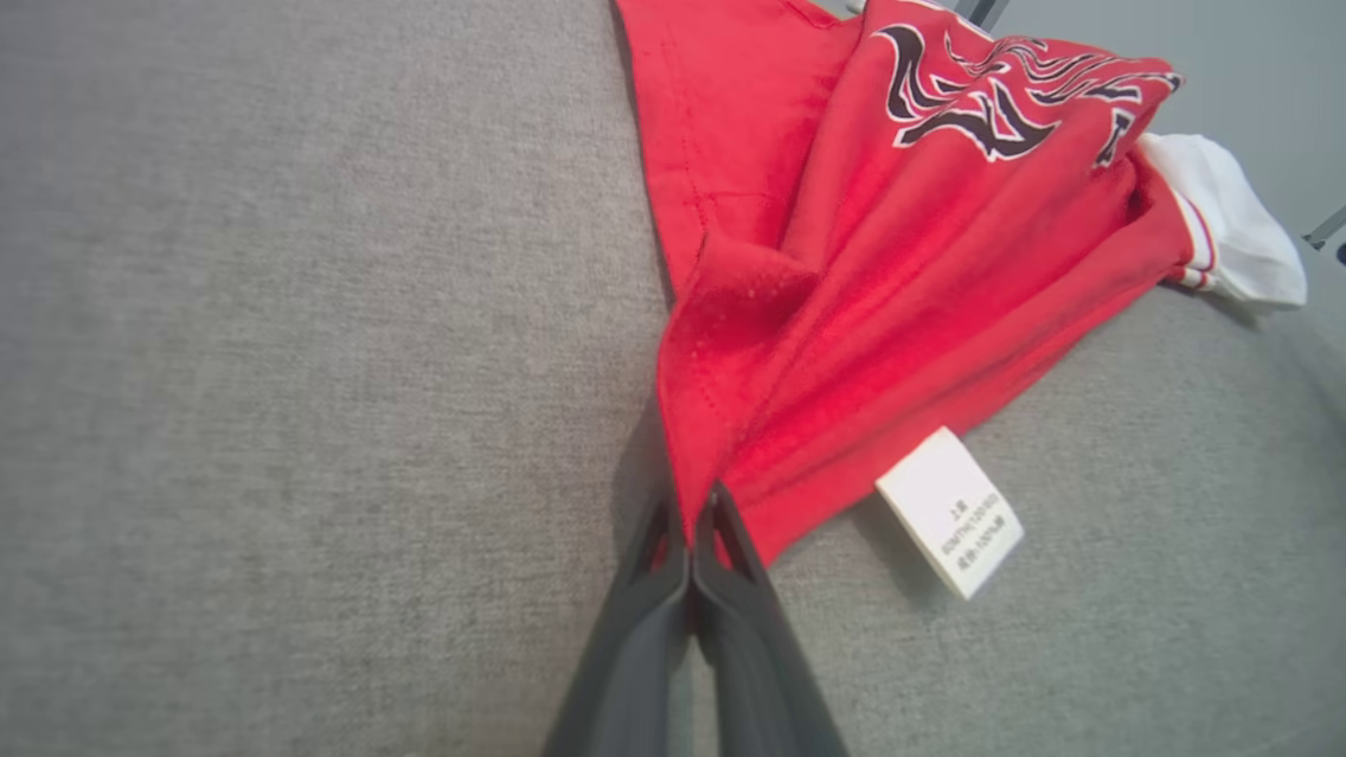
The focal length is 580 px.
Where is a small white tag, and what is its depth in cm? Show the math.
Pixel: (944, 499)
Endpoints: (909, 454), (996, 568)
Apparent span = sqrt((996 - 909)^2 + (568 - 454)^2) = 143 px
Real span ≈ 3.1 cm
Distance from the camera = focal length * real span / apparent span = 580 * 3.1 / 143 = 12.6 cm
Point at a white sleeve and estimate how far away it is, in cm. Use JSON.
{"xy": [1245, 264], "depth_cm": 24.9}
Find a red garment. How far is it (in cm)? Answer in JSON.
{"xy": [918, 217], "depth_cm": 17.8}
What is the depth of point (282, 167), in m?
0.125
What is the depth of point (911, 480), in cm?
13.2
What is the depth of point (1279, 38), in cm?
75.3
